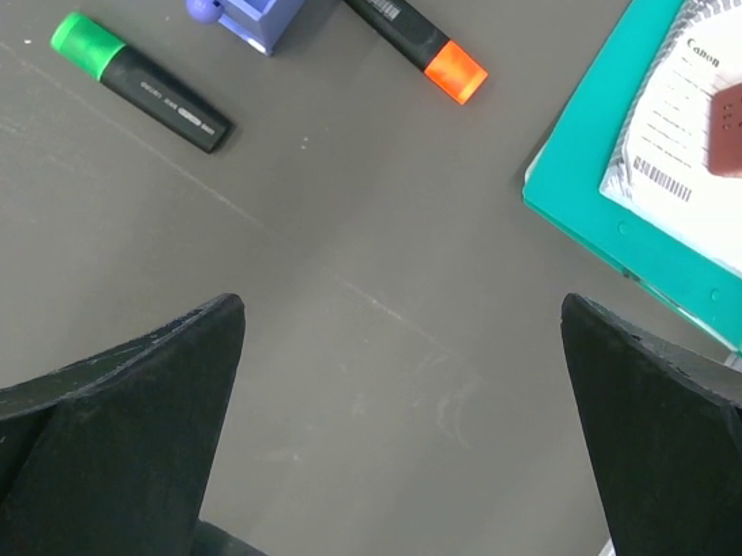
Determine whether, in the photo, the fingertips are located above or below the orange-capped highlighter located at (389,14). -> below
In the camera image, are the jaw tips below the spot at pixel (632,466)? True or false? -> false
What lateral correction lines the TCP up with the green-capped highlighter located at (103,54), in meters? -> 0.174 m left
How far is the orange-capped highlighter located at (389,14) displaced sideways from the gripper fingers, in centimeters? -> 1.1 cm left
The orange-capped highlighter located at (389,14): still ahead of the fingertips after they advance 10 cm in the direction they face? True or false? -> true
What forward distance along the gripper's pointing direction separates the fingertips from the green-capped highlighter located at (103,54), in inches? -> 7.6 in
